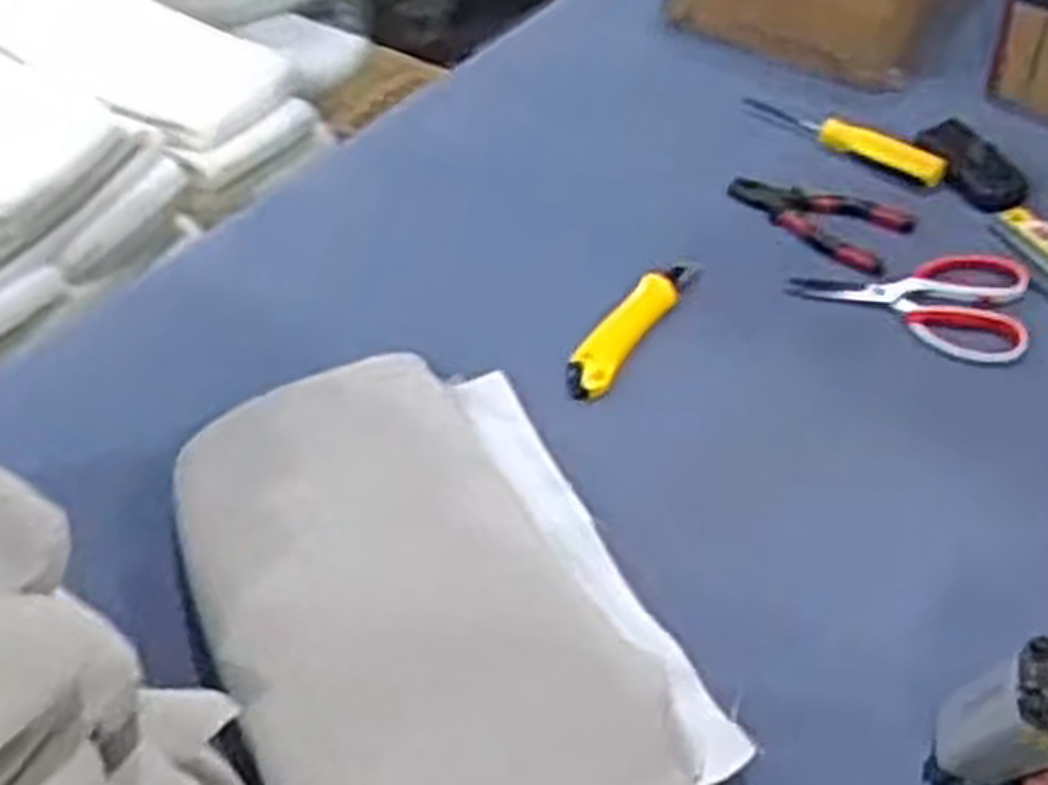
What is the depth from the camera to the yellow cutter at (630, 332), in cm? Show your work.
Edges: (680, 265), (573, 398)
Actual span parallel to the image plane ≈ 13.0 cm
Span in pixels = √((680 - 573)² + (398 - 265)²) = 171 px
Focal length ≈ 1260 px
Depth = focal length × actual span / span in pixels = 1260 × 13.0 / 171 = 95.8 cm
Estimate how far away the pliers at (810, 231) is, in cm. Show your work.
Edges: (727, 188), (915, 224)
Actual span parallel to the image plane ≈ 16.1 cm
Span in pixels = √((915 - 727)² + (224 - 188)²) = 191 px
Depth = focal length × actual span / span in pixels = 1260 × 16.1 / 191 = 106.2 cm
